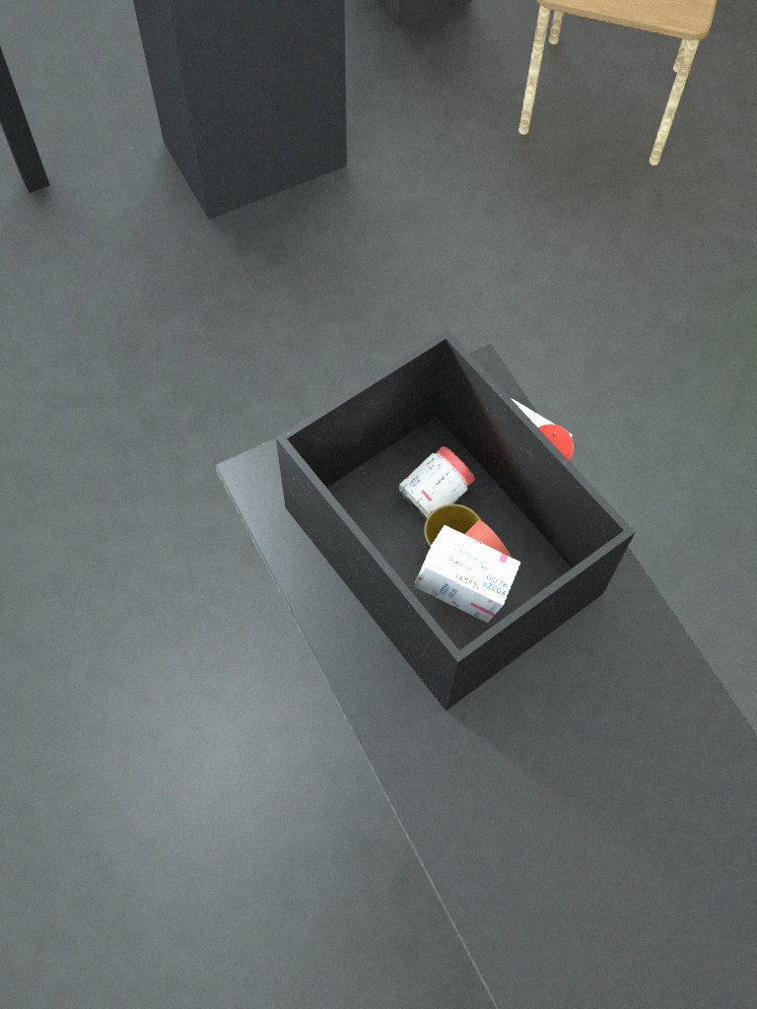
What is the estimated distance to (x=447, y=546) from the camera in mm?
1466

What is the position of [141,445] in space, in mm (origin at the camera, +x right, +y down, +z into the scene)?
(-581, -144, 2734)

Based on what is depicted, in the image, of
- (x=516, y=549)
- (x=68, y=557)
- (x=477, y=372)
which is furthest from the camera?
(x=68, y=557)

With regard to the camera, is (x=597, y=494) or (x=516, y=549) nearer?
(x=597, y=494)

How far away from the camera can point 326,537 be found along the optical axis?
63.18 inches

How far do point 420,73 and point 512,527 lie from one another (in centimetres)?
206.3

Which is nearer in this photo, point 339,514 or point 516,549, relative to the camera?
point 339,514

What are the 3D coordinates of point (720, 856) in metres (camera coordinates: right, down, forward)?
(0.460, 0.475, 1.505)

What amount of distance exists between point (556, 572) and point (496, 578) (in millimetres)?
247

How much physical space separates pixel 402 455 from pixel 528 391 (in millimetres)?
1126

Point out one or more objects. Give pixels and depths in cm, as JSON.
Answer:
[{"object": "jar", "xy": [437, 482], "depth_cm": 165.1}]

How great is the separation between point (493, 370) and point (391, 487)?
10.90 inches

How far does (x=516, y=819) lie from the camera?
4.997ft

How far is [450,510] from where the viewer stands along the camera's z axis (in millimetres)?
1645

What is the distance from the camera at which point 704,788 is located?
1545 millimetres

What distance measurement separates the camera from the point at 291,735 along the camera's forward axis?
242.2cm

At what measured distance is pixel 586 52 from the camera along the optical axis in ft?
10.989

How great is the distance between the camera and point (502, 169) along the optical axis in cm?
314.1
